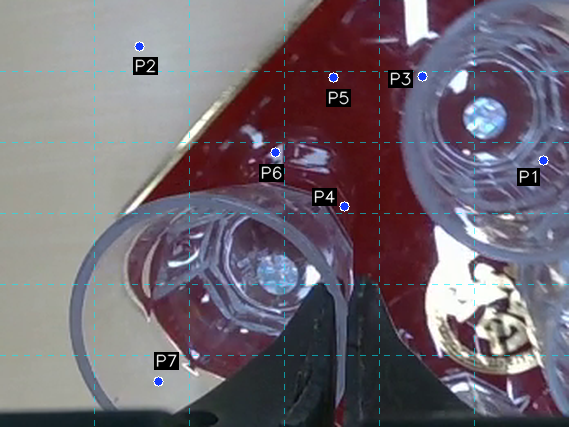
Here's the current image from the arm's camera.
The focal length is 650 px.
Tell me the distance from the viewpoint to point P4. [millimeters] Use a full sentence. The distance between the lens and point P4 is 226 mm.
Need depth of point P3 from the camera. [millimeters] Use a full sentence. Looking through the camera, point P3 is about 192 mm away.
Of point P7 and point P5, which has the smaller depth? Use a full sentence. The nearer to the camera, of point P7 and point P5, is point P5.
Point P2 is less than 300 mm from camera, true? Yes
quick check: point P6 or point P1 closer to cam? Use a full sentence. Comparing point P6 and point P1, the smaller distance from the camera belongs to point P1.
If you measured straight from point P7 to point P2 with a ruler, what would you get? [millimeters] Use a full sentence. The segment joining point P7 and point P2 has a length of 124 mm.
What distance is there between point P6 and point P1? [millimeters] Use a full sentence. The distance of point P6 from point P1 is about 89 mm.
